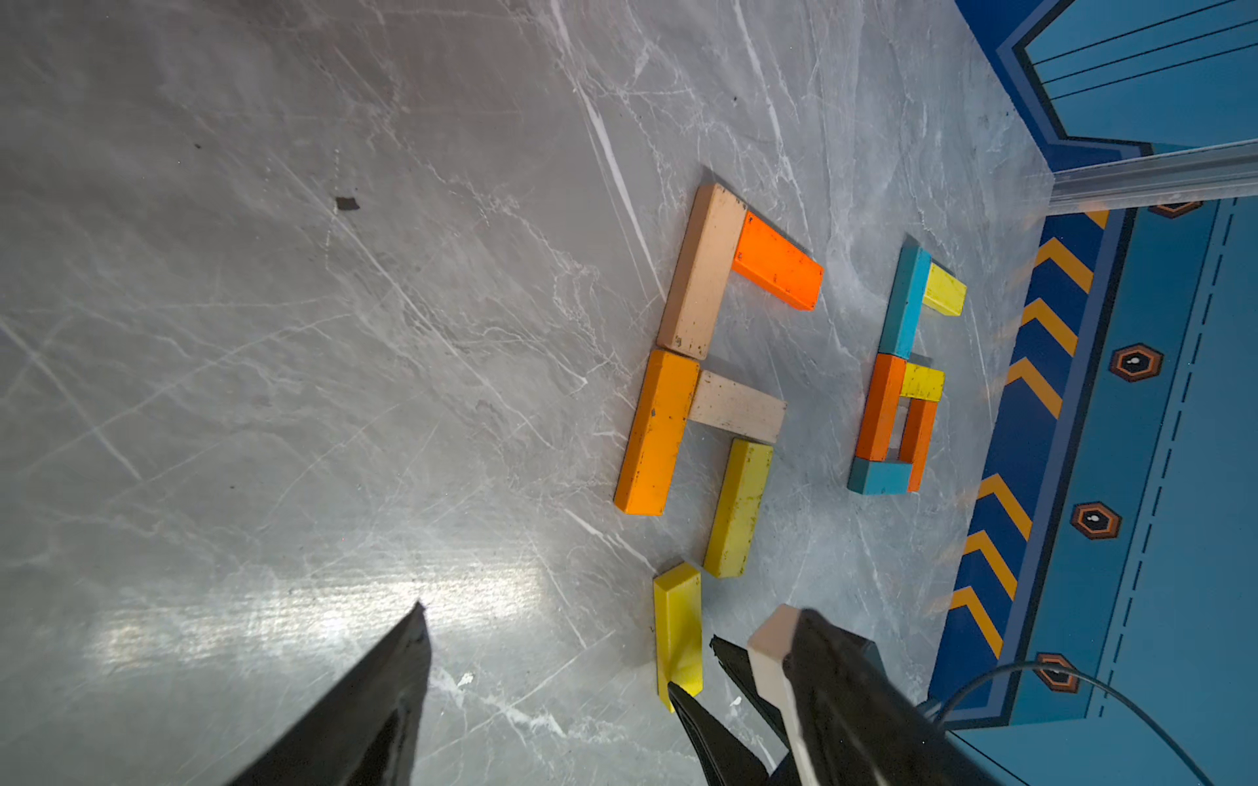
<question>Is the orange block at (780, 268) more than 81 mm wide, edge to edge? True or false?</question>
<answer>False.</answer>
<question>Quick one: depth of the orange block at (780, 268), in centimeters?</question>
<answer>28.2 cm.</answer>
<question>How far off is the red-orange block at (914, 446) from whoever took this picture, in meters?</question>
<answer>0.444 m.</answer>
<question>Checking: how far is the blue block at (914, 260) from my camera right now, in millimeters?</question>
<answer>383 mm.</answer>
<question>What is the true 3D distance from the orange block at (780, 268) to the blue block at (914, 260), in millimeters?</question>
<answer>189 mm.</answer>
